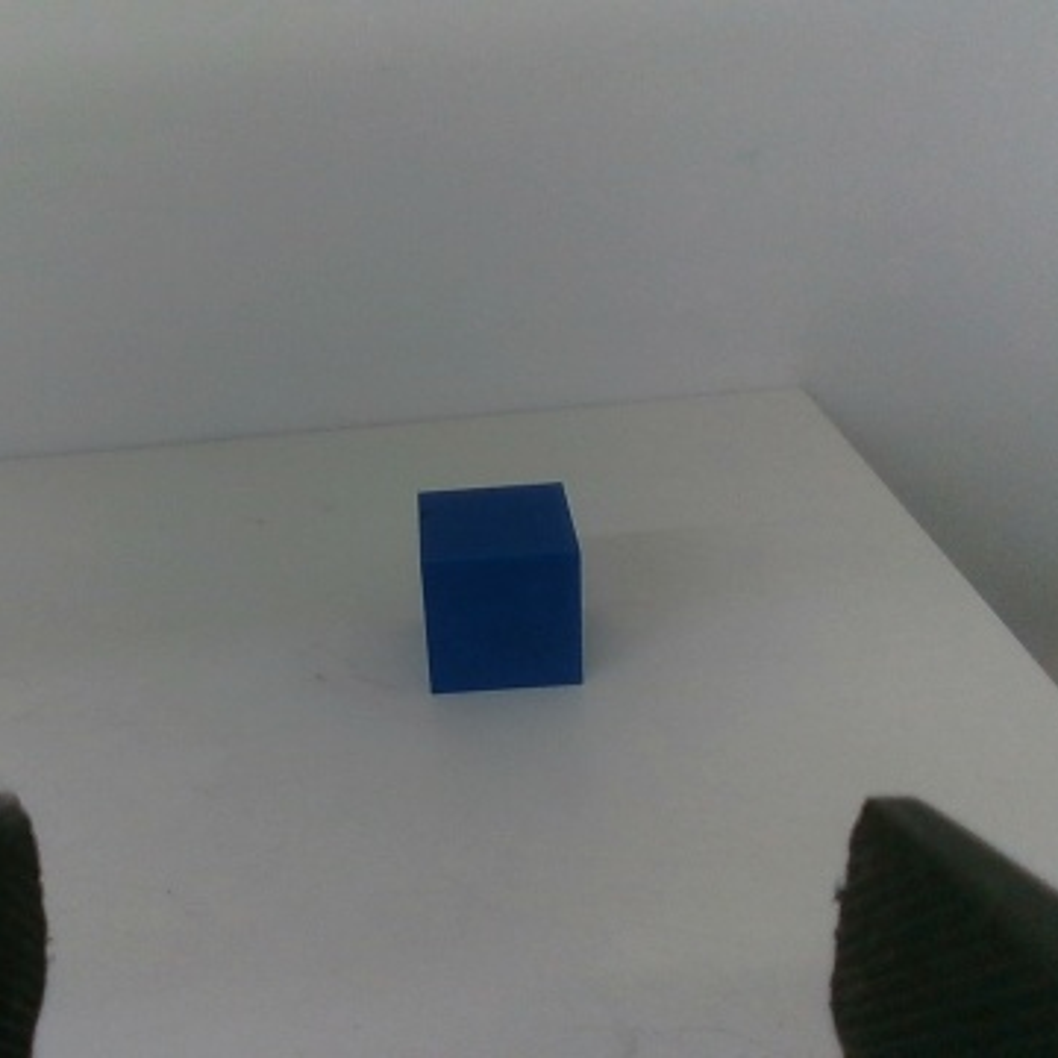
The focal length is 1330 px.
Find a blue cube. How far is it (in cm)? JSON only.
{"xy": [501, 553], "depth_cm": 42.6}
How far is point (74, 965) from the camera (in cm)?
34.8
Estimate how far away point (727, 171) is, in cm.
61.6
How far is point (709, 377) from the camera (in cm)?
66.5
